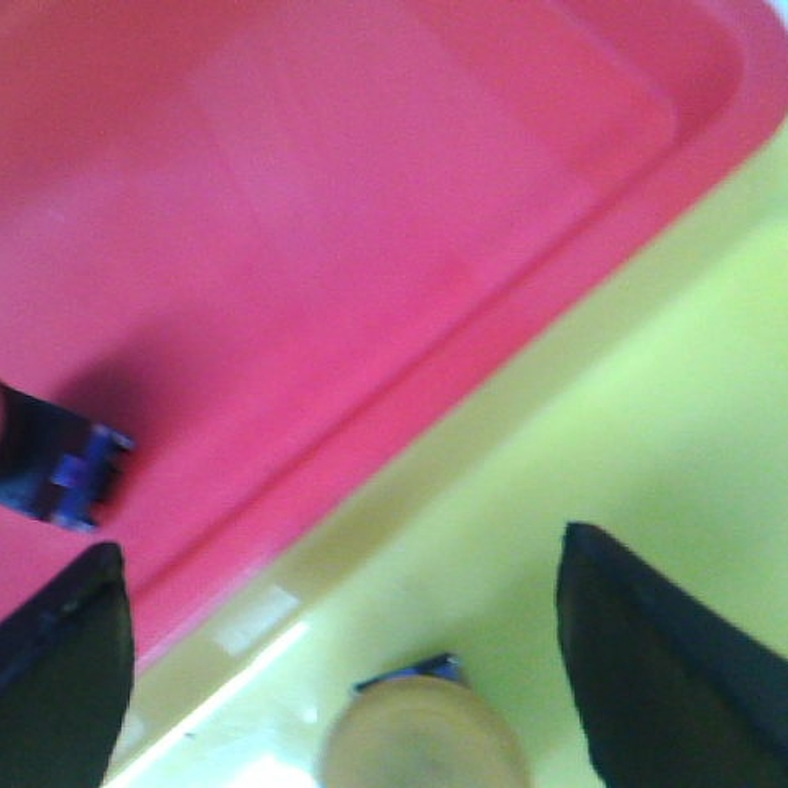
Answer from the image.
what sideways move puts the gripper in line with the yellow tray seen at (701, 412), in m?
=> 0.097 metres to the right
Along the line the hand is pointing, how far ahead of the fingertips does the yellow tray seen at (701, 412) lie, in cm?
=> about 10.9 centimetres
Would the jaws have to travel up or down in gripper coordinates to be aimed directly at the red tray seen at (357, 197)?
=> up
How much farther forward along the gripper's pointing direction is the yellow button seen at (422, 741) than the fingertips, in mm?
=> about 14 millimetres
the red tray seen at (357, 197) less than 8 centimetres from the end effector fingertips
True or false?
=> false
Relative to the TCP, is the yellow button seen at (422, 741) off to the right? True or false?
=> true
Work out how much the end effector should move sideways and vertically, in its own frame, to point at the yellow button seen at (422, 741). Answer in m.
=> 0.012 metres to the right and 0.040 metres down
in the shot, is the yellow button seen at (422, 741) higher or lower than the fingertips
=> lower
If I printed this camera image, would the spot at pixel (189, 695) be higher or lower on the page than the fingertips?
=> lower
